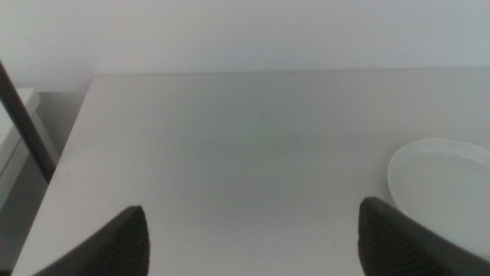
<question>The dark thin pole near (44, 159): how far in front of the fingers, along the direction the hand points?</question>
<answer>It's 30.9 cm.</answer>
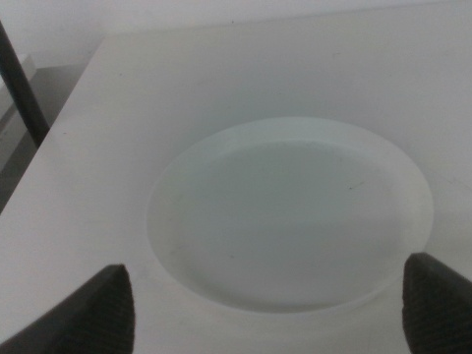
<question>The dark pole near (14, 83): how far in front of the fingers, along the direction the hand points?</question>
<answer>It's 29.5 cm.</answer>
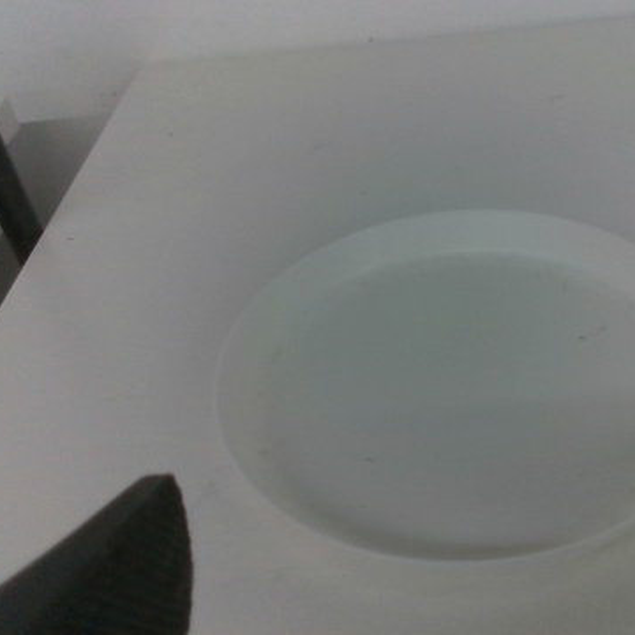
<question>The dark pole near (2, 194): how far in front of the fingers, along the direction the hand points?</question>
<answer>It's 30.3 cm.</answer>
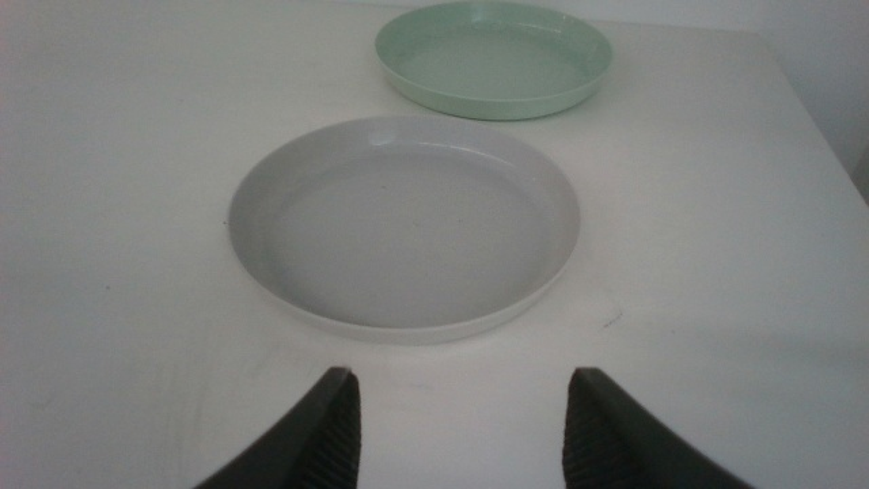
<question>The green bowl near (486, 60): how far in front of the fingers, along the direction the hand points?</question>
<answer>It's 43.0 cm.</answer>
